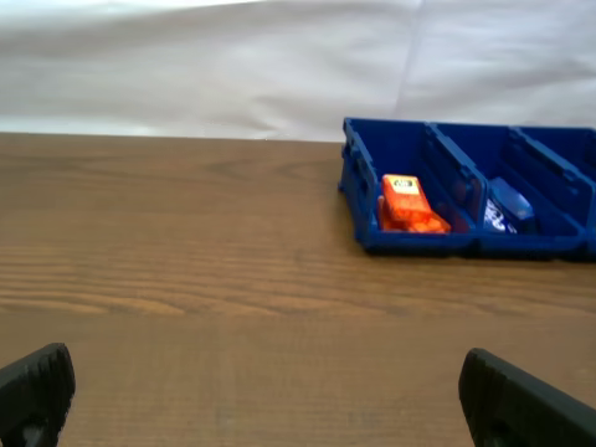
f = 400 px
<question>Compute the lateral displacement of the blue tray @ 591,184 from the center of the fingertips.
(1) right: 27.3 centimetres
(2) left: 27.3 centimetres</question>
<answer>1</answer>
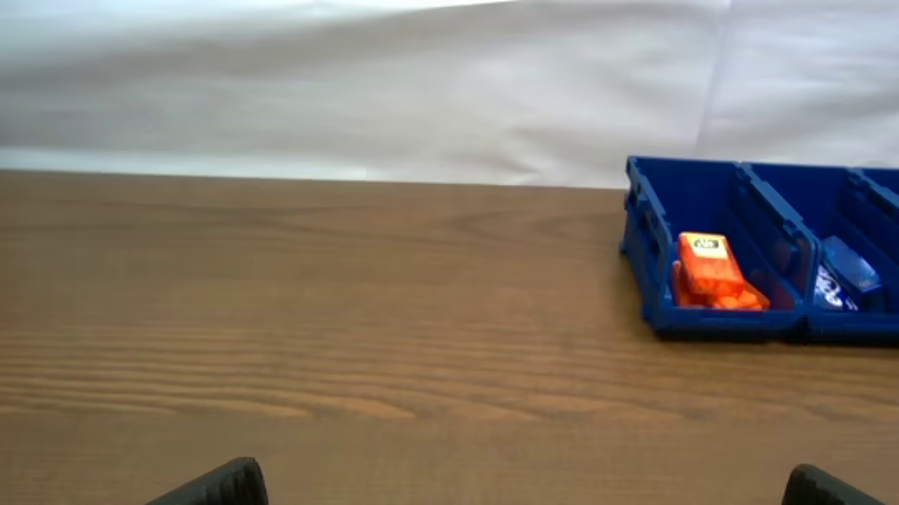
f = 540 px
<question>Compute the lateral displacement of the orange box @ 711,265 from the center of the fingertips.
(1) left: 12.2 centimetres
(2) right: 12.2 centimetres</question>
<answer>2</answer>
